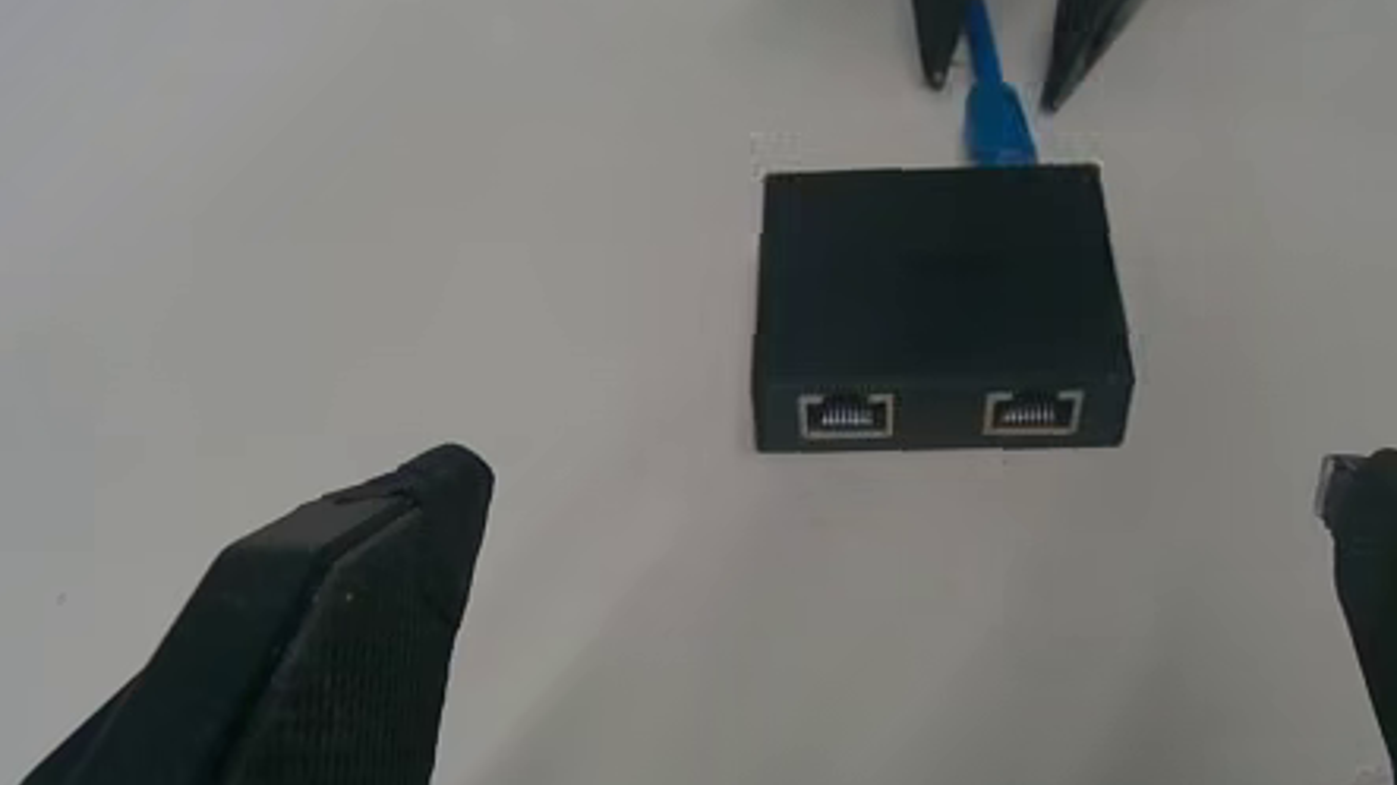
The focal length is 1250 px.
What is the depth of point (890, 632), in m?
0.16
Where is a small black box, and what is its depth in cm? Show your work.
Pixel: (938, 304)
Edge pixels: (759, 311), (1122, 305)
Size in pixels = √((1122 − 759)² + (311 − 305)²) = 363 px
Physical size ≈ 5.2 cm
Depth = focal length × physical size ÷ size in pixels = 1250 × 5.2 ÷ 363 = 17.9 cm
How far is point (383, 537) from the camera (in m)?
0.08
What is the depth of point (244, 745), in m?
0.06
